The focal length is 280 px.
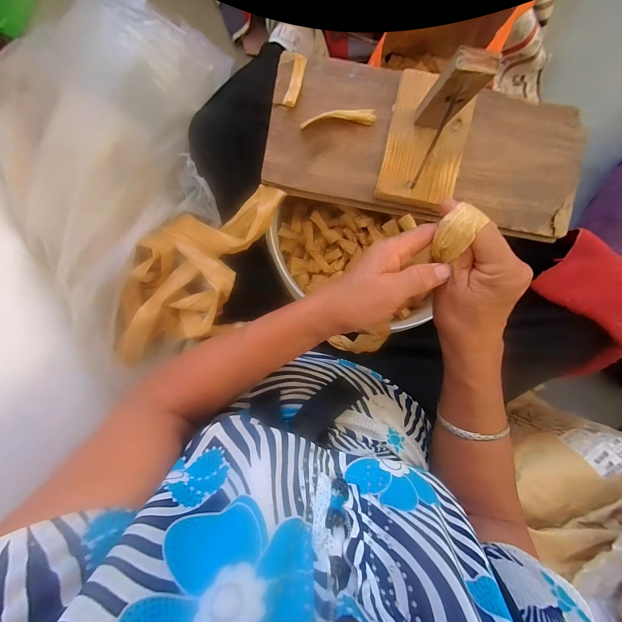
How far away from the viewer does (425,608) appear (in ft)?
0.498

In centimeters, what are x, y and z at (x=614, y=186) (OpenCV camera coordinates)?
(56.8, -23.3, 52.0)

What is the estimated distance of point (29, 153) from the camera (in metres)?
0.379

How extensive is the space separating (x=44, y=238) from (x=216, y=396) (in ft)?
1.090

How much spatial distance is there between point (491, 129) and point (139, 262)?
0.456 meters

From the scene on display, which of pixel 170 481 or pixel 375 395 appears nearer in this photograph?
pixel 170 481

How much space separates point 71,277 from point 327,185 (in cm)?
33.8

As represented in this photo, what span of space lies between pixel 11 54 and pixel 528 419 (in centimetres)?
104.3

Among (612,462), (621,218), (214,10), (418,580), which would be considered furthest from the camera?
(214,10)

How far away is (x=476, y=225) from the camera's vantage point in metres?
0.210

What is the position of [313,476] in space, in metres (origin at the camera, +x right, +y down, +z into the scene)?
(0.002, 0.117, 0.196)

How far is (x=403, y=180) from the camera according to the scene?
12.83 inches

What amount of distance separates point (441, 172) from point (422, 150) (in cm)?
3.4

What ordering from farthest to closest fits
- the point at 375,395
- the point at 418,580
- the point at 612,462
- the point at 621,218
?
the point at 621,218
the point at 612,462
the point at 375,395
the point at 418,580

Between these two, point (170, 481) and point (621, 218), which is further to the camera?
point (621, 218)

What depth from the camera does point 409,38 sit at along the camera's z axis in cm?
57.6

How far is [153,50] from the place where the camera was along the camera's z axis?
34.7 cm

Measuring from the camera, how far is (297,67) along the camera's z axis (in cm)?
33.1

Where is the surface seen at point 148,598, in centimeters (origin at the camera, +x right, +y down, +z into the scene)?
(-7.2, 12.8, 12.4)

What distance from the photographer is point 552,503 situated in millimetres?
451

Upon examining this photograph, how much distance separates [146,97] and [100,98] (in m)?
0.051

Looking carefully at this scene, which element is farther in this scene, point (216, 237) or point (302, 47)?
point (302, 47)

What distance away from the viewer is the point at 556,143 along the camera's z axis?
0.325 meters
